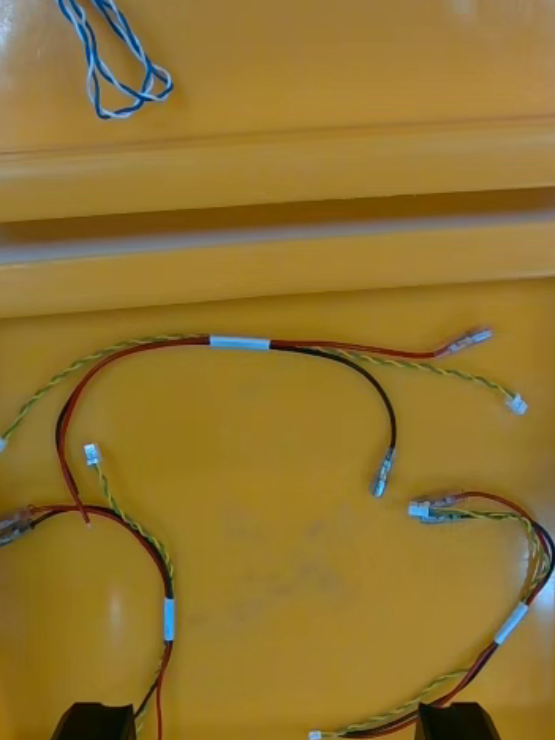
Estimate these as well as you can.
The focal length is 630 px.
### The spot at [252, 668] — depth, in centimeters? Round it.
approximately 29 centimeters

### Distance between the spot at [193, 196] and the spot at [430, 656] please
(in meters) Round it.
approximately 0.24 meters

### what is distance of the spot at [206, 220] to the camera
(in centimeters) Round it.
approximately 18 centimeters

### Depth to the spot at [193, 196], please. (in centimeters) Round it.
approximately 17 centimeters

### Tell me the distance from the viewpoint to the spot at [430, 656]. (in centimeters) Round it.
approximately 29 centimeters

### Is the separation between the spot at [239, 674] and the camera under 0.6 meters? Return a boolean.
true

